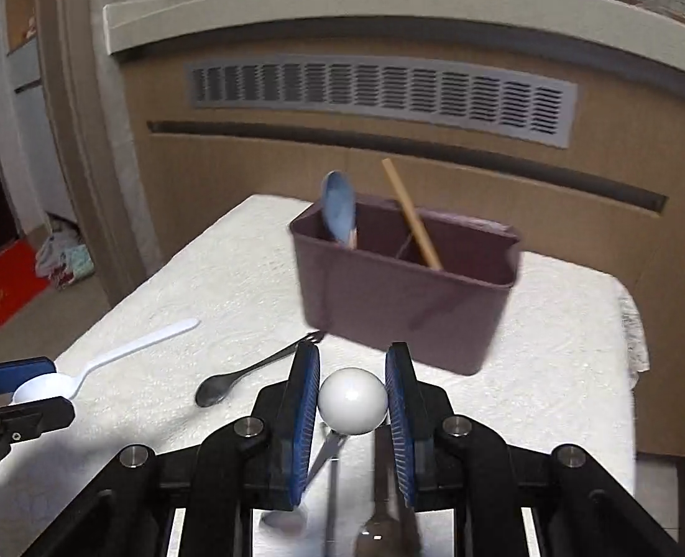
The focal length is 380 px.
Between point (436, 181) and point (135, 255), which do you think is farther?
point (135, 255)

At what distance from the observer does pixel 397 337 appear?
1.070 feet

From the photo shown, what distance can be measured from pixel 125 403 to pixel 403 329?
0.258 m

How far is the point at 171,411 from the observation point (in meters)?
0.291

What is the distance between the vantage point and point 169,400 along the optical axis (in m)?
0.301

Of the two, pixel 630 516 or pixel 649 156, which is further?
pixel 649 156

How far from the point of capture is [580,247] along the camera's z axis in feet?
1.427

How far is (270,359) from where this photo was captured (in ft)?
1.109

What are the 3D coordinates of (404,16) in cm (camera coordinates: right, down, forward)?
(6.9, -29.4, 35.4)

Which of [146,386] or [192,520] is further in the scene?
[146,386]

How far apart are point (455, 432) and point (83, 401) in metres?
0.355

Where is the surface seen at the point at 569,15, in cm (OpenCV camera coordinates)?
(23.5, -26.7, 27.2)

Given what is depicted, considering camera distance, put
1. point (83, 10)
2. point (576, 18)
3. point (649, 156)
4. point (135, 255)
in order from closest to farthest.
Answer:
point (576, 18), point (649, 156), point (83, 10), point (135, 255)

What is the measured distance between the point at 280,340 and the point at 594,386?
0.996ft

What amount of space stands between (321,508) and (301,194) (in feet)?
1.518

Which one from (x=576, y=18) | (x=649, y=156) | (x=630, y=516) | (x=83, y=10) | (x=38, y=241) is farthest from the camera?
(x=38, y=241)

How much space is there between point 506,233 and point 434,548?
0.256 meters

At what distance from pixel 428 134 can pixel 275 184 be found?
0.267 m

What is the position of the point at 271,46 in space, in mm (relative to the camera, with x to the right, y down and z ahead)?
(-102, -325, 461)

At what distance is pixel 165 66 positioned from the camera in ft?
1.816

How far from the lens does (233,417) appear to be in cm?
29.1

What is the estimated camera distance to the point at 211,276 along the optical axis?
1.444 feet

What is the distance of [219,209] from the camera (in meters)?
0.692
